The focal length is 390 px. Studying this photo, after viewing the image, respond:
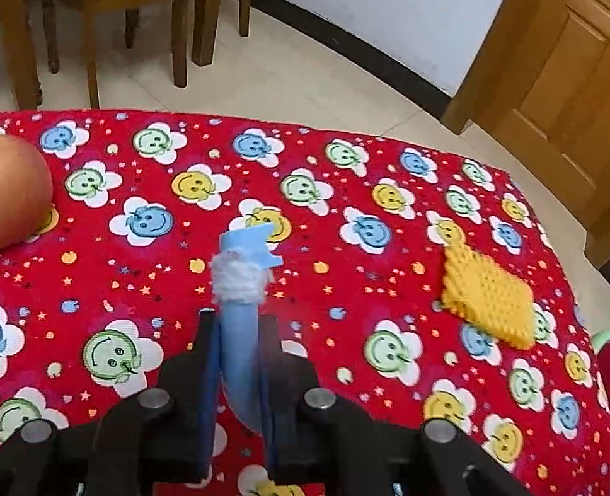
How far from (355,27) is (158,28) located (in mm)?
907

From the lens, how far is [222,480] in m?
0.147

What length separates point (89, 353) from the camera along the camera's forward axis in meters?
0.161

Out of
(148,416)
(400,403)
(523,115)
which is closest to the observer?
(148,416)

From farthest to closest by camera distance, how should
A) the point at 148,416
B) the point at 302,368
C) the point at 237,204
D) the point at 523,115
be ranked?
1. the point at 523,115
2. the point at 237,204
3. the point at 302,368
4. the point at 148,416

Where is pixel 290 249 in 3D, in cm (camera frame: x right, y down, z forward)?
(-0.8, 0.1, 23.3)

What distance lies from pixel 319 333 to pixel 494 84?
1.709 metres

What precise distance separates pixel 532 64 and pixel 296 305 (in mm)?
1713

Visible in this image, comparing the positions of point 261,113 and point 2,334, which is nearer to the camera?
point 2,334

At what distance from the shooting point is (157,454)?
61 millimetres

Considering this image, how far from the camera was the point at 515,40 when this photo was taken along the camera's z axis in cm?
126.4

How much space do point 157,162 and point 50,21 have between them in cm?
123.0

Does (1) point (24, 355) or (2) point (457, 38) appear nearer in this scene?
(1) point (24, 355)

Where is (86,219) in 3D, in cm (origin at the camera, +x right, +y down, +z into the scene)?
(-13.0, -1.6, 20.5)

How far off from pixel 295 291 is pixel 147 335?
0.276ft

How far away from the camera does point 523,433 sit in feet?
0.655

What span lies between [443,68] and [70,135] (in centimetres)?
157.9

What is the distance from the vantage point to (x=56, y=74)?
3.619 ft

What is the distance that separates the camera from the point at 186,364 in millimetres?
88

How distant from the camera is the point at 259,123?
29.5cm

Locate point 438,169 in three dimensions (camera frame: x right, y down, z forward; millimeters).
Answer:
(123, -69, 333)

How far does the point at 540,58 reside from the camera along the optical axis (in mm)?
1294
